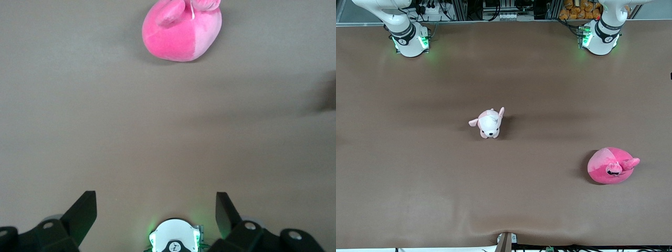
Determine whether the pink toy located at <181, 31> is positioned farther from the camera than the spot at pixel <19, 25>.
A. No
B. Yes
A

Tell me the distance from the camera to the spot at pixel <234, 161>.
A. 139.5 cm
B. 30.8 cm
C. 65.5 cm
C

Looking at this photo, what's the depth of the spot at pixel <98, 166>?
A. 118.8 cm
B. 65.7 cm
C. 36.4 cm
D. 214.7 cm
B

